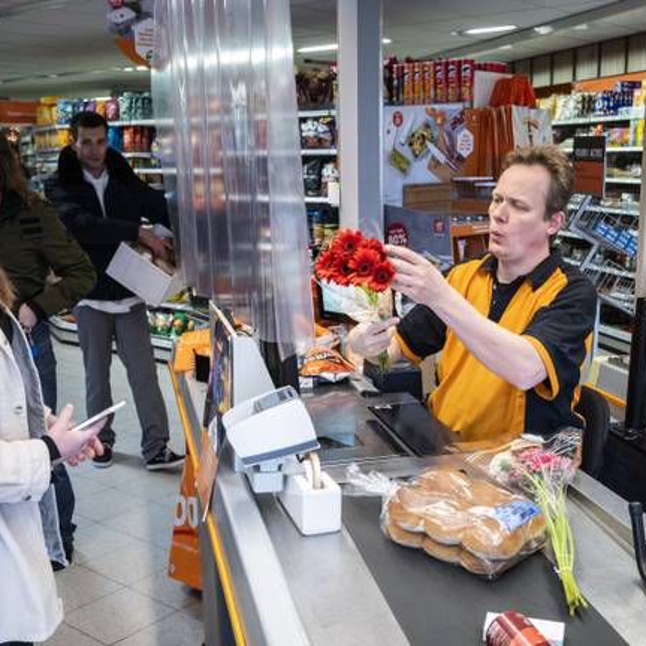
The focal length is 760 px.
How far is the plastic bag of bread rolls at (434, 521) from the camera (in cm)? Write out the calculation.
Edge pixels: (346, 473), (541, 548)
True size ≈ 36.7 cm
Size in pixels = √((541 - 346)² + (548 - 473)²) = 209 px
Depth = focal length × true size / size in pixels = 760 × 36.7 / 209 = 133.5 cm
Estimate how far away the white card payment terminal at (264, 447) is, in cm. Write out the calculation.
Edge pixels: (244, 401), (280, 491)
True size ≈ 18.2 cm
Size in pixels = √((280 - 244)² + (491 - 401)²) = 97 px
Depth = focal length × true size / size in pixels = 760 × 18.2 / 97 = 142.6 cm
